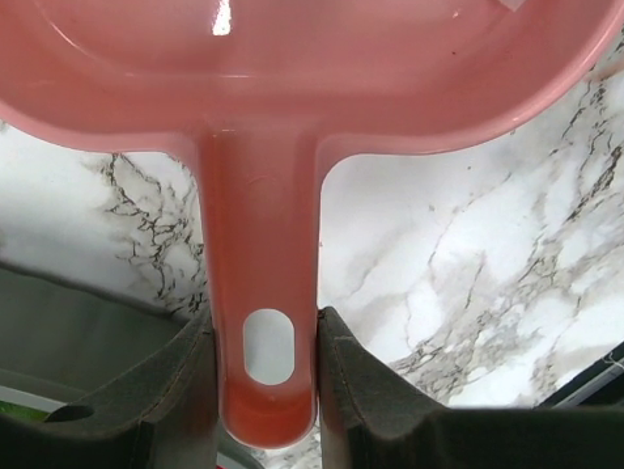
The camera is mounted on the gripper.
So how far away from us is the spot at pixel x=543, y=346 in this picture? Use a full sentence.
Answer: The depth at the spot at pixel x=543, y=346 is 23.0 centimeters.
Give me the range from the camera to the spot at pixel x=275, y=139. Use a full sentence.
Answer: The spot at pixel x=275, y=139 sits 11.0 centimeters from the camera.
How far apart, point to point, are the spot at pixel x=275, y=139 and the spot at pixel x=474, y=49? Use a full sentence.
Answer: The straight-line distance between the spot at pixel x=275, y=139 and the spot at pixel x=474, y=49 is 5.4 centimeters.
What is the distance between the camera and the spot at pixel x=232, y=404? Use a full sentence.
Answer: The camera is separated from the spot at pixel x=232, y=404 by 12.8 centimeters.
